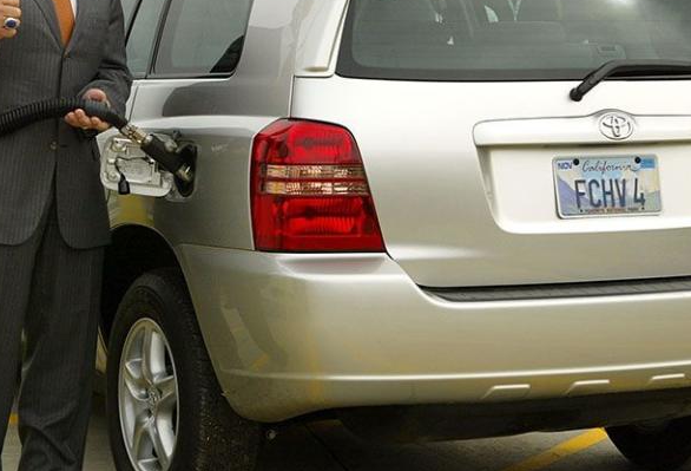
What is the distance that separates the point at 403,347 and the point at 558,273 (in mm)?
457

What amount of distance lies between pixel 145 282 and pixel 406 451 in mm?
1539

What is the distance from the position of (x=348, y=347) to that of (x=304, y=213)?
351 millimetres

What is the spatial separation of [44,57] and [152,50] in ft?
2.07

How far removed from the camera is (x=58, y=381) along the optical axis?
5205 millimetres

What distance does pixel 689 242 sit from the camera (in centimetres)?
472

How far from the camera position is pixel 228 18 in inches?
199

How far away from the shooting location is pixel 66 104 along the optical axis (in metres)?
4.80

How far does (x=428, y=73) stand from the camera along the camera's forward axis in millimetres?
4582

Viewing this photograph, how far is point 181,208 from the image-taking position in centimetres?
487

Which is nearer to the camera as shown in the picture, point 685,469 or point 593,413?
point 593,413

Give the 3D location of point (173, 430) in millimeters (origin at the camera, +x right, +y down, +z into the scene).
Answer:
(-488, 553, 5170)

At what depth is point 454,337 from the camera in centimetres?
446

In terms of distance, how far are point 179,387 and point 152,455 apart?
1.42ft

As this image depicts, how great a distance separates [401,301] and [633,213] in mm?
684

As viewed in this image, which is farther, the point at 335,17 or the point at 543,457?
the point at 543,457

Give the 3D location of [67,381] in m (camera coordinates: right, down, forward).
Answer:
(-0.80, 0.42, 5.21)

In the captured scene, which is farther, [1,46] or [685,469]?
[685,469]

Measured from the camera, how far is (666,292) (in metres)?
4.67

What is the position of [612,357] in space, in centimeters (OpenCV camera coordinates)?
(67, 31, 459)

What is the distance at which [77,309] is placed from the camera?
5.14m
